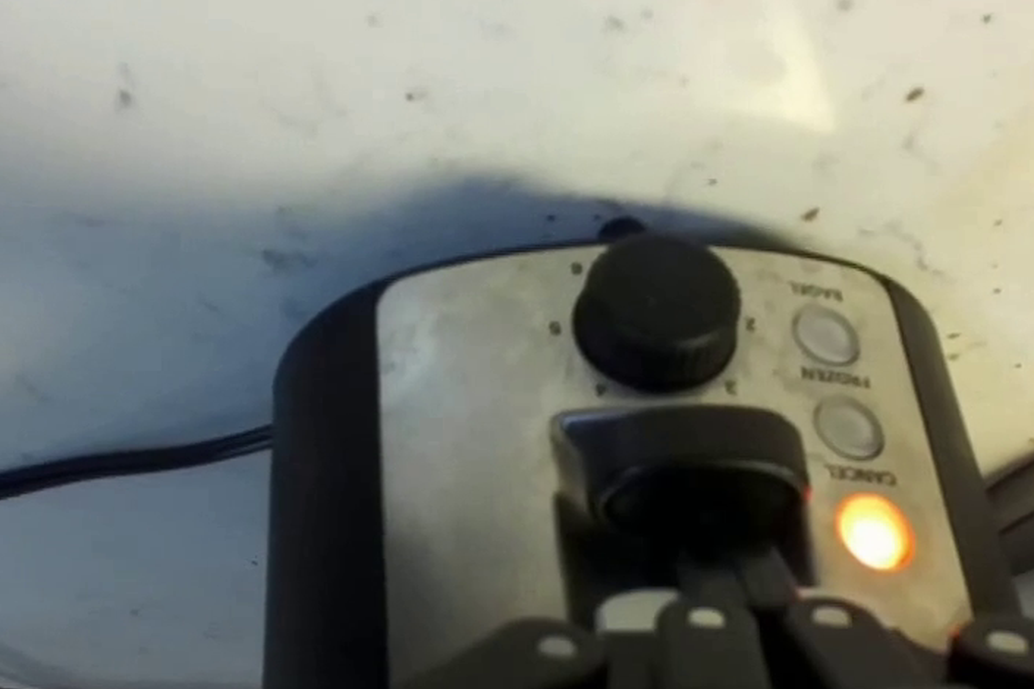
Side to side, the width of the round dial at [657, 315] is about 2.8 centimetres.
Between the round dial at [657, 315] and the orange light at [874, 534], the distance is 5.2 centimetres.
